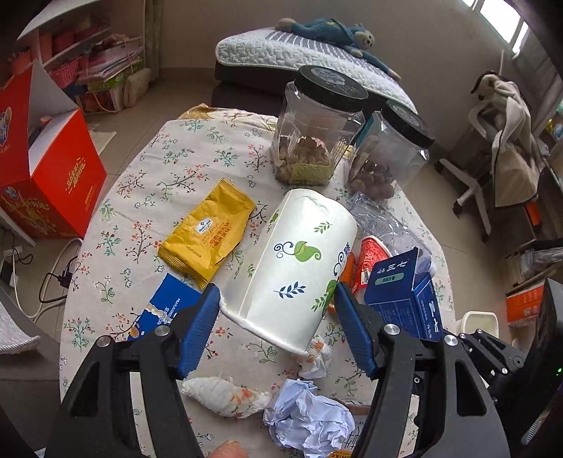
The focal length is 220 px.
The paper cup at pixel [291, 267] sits 4.1 inches from the camera.
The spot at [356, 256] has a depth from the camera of 11.5 inches.
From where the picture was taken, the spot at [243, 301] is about 4.1 inches away.
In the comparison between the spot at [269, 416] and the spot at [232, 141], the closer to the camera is the spot at [269, 416].
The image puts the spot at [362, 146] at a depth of 11.8 inches.
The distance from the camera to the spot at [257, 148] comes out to 13.4 inches.
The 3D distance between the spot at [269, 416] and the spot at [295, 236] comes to 6.7 inches.
